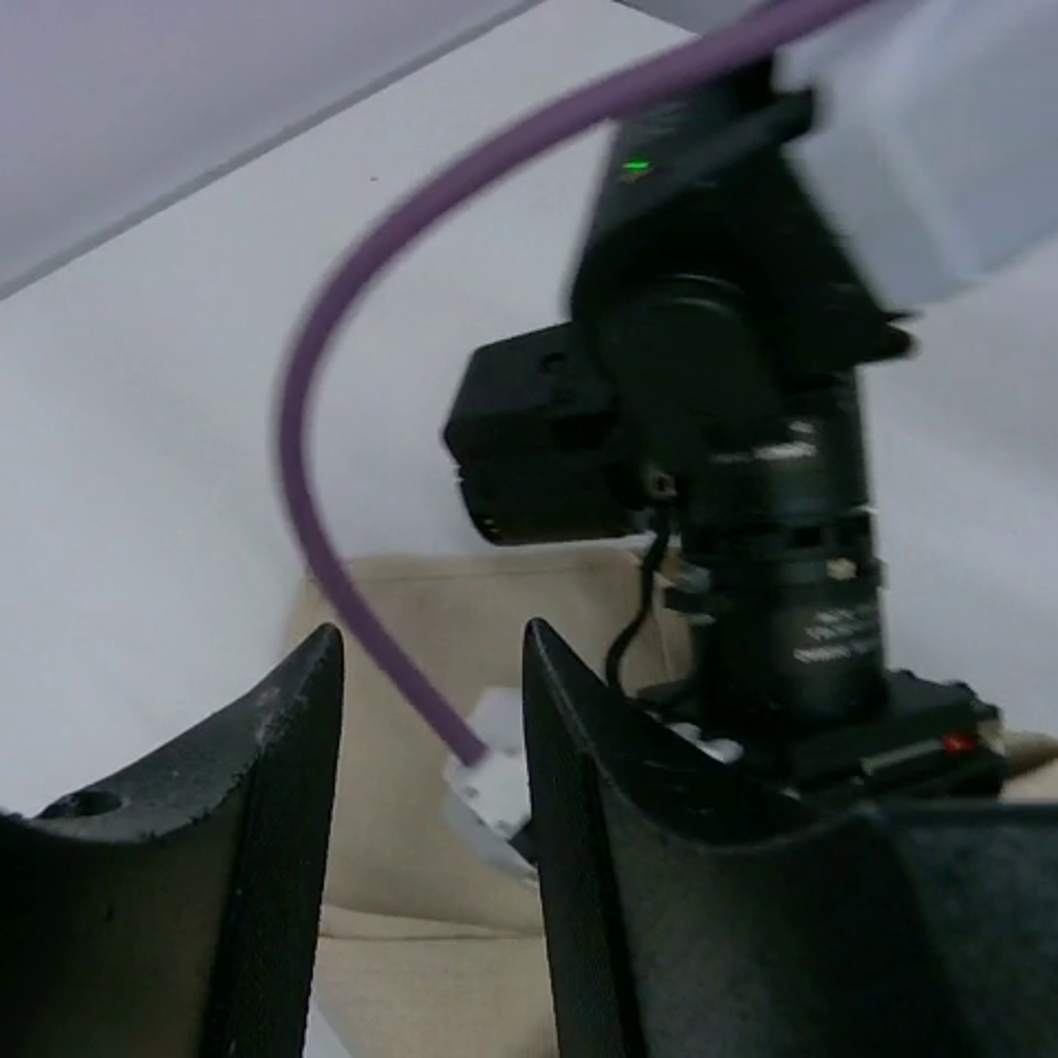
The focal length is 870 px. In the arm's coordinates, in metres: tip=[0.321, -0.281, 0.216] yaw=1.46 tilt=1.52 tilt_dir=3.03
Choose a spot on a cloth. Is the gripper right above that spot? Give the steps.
Cloth: pixel (430, 964)
Spot straight below the gripper: (468, 918)
Gap right in the picture ≈ -0.013 m
Gap up in the picture ≈ -0.016 m
Picture right, in the arm's axes = (cos(yaw), sin(yaw)) = (cos(1.46), sin(1.46)) = (0.111, 0.994)
Picture up, in the arm's axes = (-sin(yaw), cos(yaw)) = (-0.994, 0.111)
Move = gap right * picture right + gap up * picture up = -0.013 * (0.111, 0.994) + (-0.016) * (-0.994, 0.111) = (0.014, -0.015) m
Target = tip + move = (0.321, -0.281) + (0.014, -0.015) = (0.335, -0.296) m
Distance to move = sqrt(0.014^2 + (-0.015)^2) = 0.021 m
Lined up (within 0.02 m)? 0.021 >= 0.02, so no
